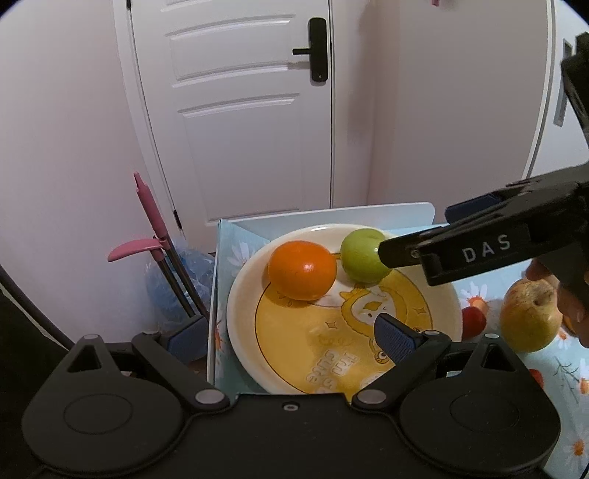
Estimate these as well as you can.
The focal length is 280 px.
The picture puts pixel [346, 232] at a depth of 289 millimeters.
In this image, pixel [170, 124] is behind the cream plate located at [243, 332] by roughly 749 millimeters.
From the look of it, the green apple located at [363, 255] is 240 millimeters from the camera.
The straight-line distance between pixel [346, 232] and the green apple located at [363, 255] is 55 millimeters.
